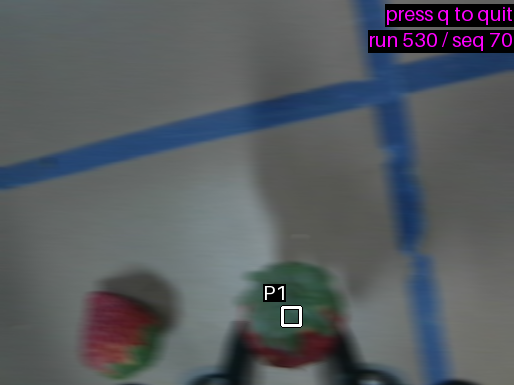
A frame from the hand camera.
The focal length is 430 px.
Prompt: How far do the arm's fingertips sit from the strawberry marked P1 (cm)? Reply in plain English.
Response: roughly 3.3 cm

